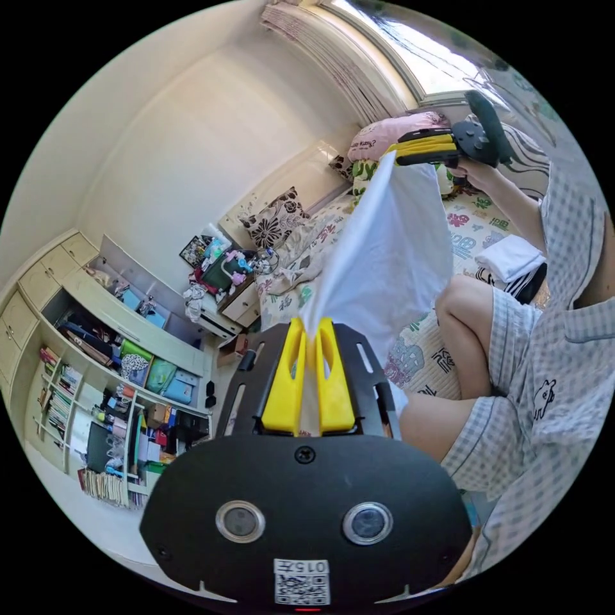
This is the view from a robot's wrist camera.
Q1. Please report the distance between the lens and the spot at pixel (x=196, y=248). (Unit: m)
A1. 1.84 m

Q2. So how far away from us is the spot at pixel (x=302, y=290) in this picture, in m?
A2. 1.13 m

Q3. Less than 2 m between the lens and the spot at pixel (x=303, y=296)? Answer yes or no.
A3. yes

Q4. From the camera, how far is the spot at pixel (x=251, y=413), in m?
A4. 0.06 m

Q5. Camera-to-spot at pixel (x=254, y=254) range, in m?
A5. 1.87 m

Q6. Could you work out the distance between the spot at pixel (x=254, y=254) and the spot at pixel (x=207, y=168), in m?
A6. 1.13 m

